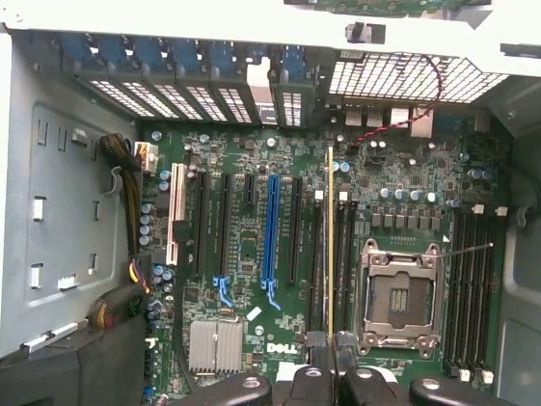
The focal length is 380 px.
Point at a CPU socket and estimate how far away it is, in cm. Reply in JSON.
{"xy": [397, 310], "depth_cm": 33.3}
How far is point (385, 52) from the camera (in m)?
0.185
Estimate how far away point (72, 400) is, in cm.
21.6
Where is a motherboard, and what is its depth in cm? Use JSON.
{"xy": [267, 228], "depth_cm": 32.7}
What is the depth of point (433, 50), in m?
0.183
